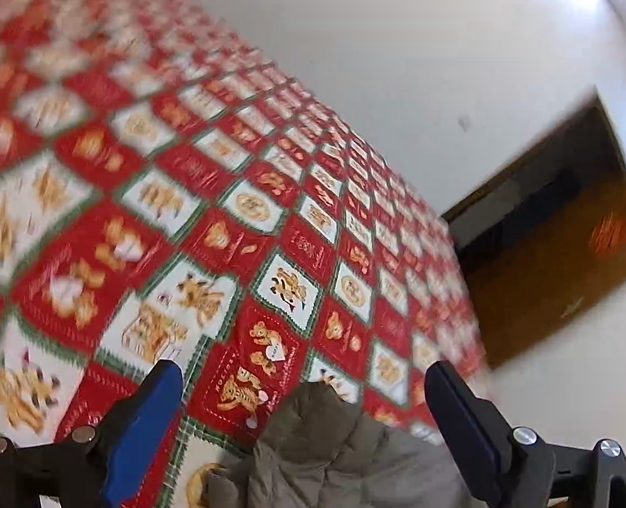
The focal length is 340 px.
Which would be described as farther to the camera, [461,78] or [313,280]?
[461,78]

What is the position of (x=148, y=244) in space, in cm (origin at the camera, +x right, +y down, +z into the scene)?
(-14.2, -0.9, 27.3)

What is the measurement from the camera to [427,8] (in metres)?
1.467

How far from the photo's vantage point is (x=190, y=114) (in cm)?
45.4

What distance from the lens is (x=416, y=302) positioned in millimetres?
622

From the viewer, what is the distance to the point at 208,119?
48.1cm

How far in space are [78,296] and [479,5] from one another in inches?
86.03

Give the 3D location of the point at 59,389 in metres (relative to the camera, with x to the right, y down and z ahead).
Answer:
(-0.150, 0.079, 0.151)

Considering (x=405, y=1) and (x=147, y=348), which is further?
(x=405, y=1)

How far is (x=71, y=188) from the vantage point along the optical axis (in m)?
0.239

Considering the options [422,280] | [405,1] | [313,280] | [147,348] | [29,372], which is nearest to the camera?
[29,372]

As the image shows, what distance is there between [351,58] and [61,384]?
195.6 centimetres

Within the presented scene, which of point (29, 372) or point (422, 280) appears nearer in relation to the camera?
point (29, 372)

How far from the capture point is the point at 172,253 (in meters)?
0.288

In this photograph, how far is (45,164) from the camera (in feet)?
0.745

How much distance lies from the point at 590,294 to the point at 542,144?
1.019 meters

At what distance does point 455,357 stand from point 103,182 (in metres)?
0.646

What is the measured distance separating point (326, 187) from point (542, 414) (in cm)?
193.2

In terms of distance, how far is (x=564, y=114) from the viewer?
5.508 feet

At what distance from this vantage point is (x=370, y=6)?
1498 mm

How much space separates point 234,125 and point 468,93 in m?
1.758

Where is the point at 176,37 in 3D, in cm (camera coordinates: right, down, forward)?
(-29.6, -48.6, 61.2)

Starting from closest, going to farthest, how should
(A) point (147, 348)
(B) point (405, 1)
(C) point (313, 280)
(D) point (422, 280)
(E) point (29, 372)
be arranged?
(E) point (29, 372), (A) point (147, 348), (C) point (313, 280), (D) point (422, 280), (B) point (405, 1)
